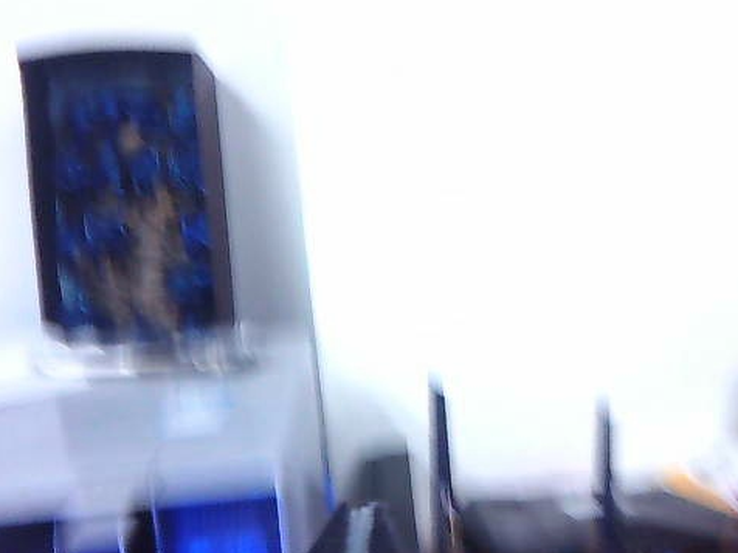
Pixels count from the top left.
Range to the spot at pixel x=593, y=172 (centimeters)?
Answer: approx. 86.3cm
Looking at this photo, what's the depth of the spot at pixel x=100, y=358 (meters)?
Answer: approx. 0.715m
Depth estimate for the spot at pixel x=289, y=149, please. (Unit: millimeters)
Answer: approx. 1022mm
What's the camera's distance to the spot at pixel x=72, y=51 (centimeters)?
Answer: approx. 89.5cm
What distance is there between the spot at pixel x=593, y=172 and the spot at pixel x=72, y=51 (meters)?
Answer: approx. 0.666m
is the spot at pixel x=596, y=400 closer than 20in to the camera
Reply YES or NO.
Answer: NO
